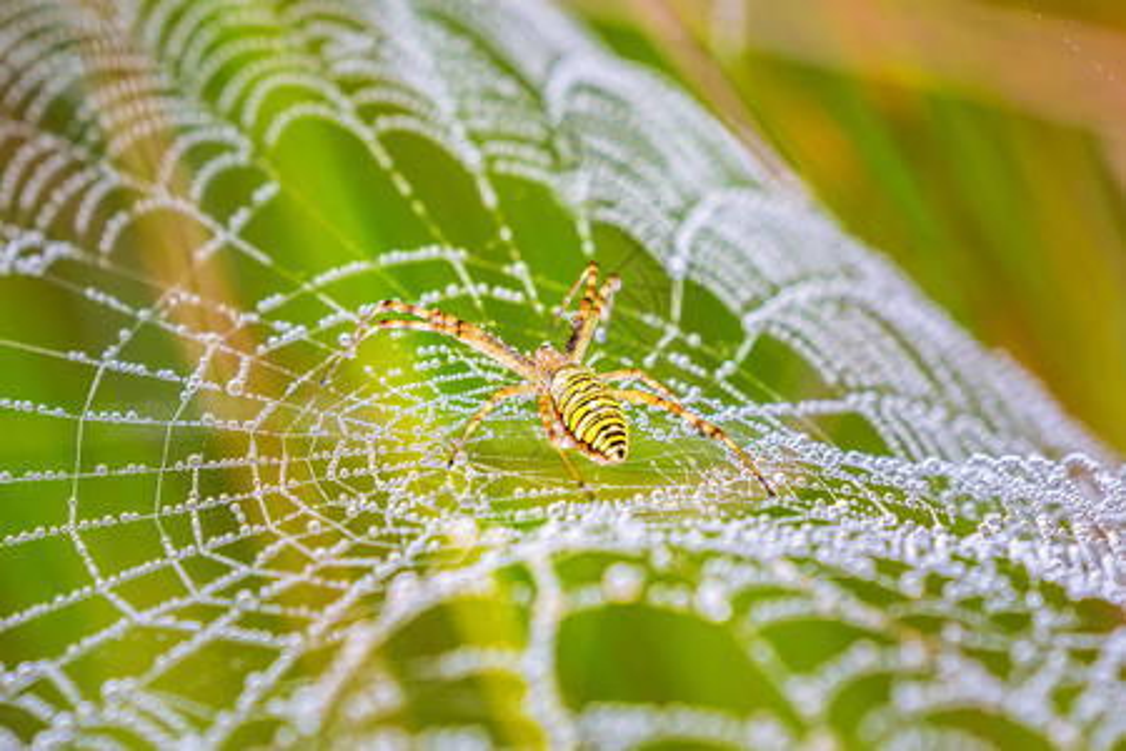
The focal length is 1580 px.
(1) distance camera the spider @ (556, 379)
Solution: 15.0 centimetres
